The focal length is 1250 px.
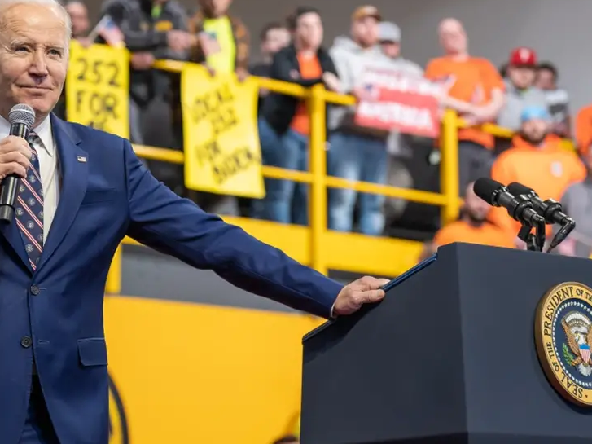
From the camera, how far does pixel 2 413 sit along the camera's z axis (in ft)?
6.66

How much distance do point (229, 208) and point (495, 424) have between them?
4401 mm

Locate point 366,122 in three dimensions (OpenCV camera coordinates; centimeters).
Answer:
(39, -55, 694)

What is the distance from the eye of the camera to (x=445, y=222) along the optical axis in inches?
294

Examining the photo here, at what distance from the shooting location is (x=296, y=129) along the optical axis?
22.4ft

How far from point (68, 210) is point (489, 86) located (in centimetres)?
603

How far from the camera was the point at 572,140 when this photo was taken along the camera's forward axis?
899 cm

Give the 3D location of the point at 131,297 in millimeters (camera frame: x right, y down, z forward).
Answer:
(-757, 348, 5739)

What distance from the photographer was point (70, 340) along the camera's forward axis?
212cm

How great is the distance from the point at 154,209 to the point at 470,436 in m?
0.73

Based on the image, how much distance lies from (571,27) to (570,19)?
0.26 ft

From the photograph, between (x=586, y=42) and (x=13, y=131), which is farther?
(x=586, y=42)

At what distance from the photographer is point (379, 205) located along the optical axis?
713 cm

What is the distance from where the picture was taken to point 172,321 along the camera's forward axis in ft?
19.1

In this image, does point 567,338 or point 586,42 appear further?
point 586,42

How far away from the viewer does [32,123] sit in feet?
6.92

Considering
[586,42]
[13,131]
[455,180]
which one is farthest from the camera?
[586,42]

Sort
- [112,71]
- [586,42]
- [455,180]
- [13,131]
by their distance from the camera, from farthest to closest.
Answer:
[586,42]
[455,180]
[112,71]
[13,131]

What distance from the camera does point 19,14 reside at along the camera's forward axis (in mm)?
2163

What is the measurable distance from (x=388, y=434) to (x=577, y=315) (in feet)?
1.31

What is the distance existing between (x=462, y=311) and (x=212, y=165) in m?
4.24

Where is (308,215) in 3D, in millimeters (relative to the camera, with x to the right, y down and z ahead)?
(65, -35, 6712)
